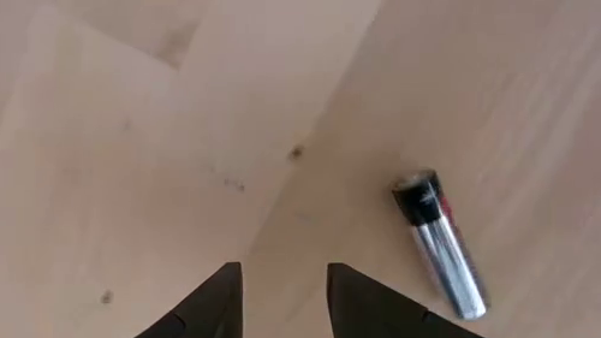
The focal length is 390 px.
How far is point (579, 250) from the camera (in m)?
0.129
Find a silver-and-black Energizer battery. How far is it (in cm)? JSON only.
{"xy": [418, 193], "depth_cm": 11.9}
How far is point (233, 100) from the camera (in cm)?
12.3
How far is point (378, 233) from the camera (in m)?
0.130
